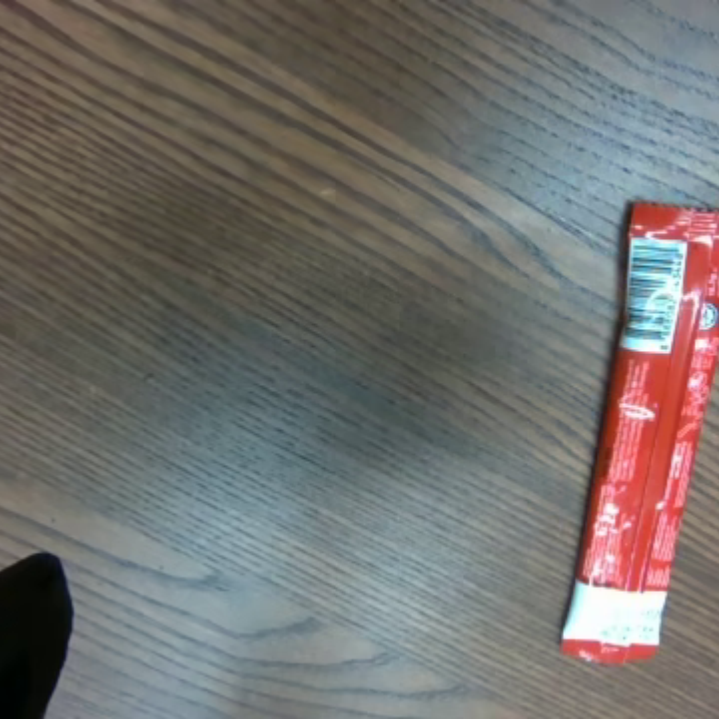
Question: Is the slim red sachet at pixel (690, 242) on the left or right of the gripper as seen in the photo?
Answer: Right

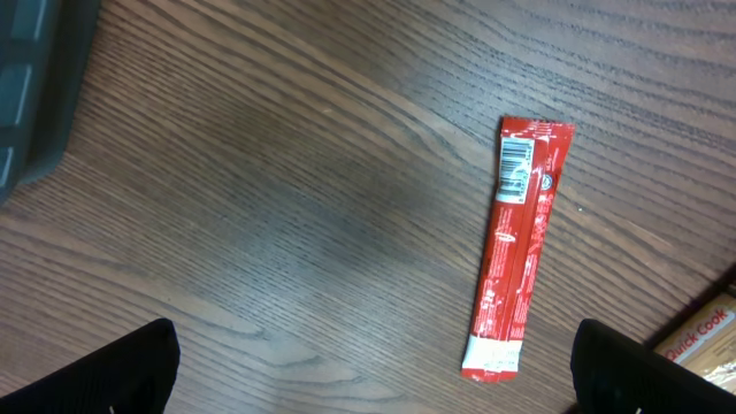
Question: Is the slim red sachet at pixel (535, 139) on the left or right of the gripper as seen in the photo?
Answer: Right

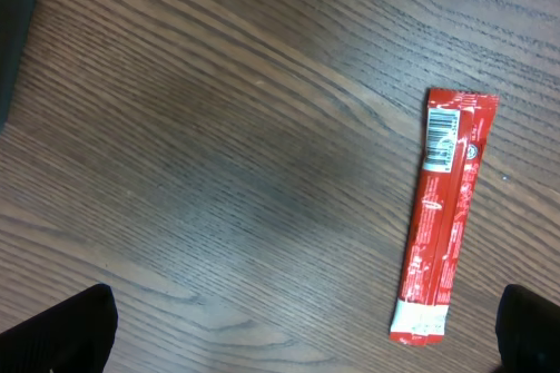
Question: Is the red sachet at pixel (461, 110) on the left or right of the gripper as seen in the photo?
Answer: Right

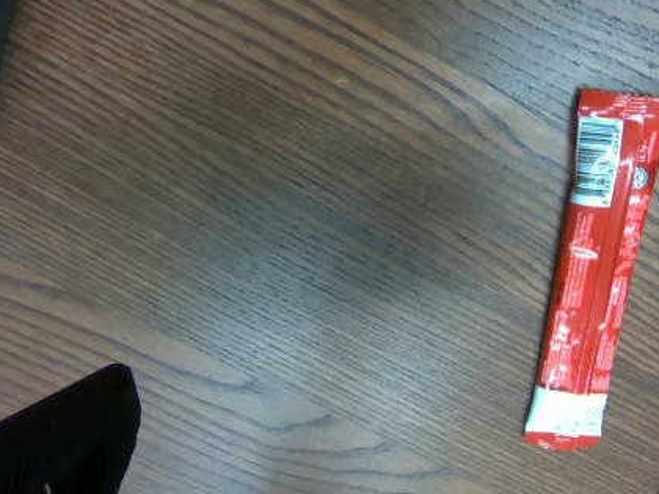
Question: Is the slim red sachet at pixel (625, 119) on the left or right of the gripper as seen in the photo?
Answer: Right

